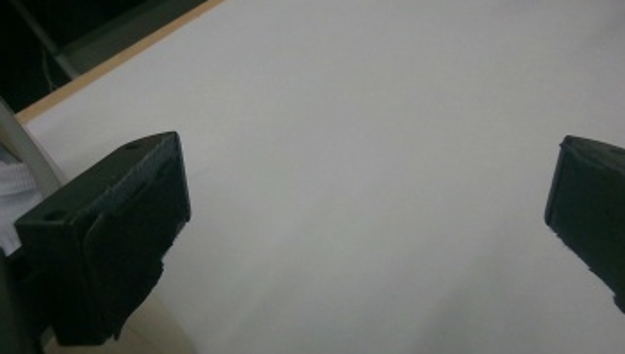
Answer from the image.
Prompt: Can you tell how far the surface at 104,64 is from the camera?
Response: 0.482 meters

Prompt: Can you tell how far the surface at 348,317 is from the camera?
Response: 0.150 meters

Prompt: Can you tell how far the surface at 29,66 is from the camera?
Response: 1.449 meters

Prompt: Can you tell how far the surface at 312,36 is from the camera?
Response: 0.327 meters

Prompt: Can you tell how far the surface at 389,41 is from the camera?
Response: 0.284 meters

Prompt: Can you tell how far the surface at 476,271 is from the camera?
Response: 0.146 meters

